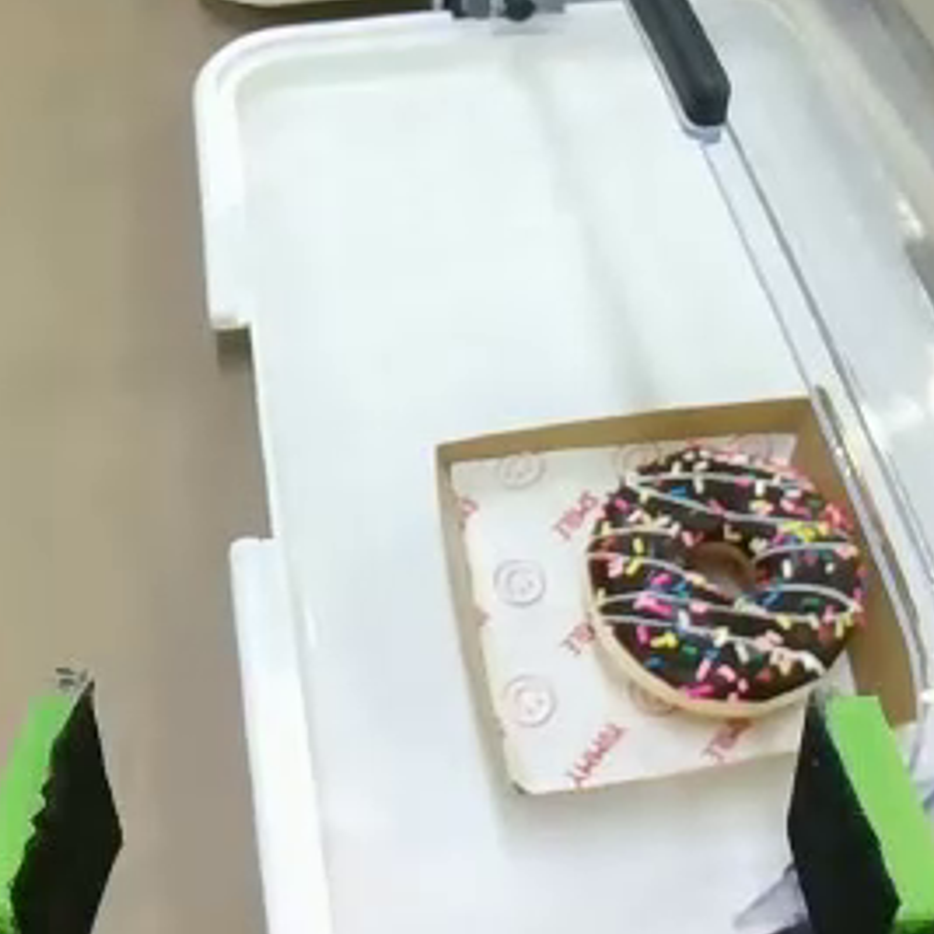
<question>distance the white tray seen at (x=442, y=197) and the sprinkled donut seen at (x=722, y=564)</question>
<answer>0.219 m</answer>
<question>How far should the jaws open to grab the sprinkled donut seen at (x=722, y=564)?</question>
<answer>0.092 m</answer>
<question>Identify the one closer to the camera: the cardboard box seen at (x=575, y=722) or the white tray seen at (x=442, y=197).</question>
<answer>the cardboard box</answer>
